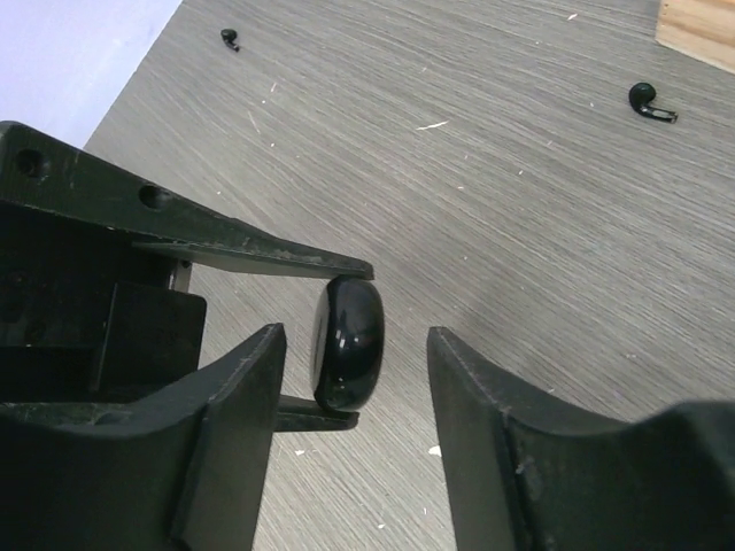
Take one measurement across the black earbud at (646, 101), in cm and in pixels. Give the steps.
Physical size ~ 3.0 cm
Edges: (632, 87), (667, 122)
Apparent size = sqrt((667 - 632)**2 + (122 - 87)**2) = 49 px
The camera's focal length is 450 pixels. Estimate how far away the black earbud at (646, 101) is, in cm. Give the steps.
Distance = focal length * physical size / apparent size = 450 * 3.0 / 49 = 27.6 cm
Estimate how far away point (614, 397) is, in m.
0.25
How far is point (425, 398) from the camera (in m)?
0.30
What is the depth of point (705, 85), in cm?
27.1
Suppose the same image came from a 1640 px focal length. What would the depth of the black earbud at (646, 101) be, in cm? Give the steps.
Distance = focal length * physical size / apparent size = 1640 * 3.0 / 49 = 100.4 cm
